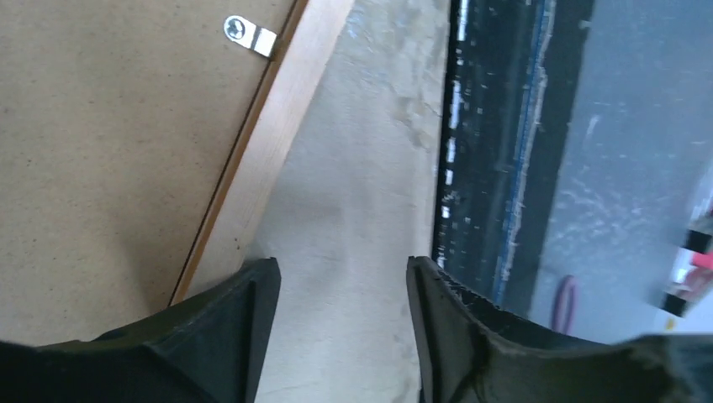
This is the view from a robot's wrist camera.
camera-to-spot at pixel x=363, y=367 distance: 21 cm
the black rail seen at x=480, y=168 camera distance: 21 cm
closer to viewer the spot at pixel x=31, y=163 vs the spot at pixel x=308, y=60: the spot at pixel x=31, y=163
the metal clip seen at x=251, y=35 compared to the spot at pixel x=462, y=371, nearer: the spot at pixel x=462, y=371
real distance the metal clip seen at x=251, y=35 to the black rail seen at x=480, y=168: 14 cm
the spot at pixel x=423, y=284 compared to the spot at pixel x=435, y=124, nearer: the spot at pixel x=423, y=284
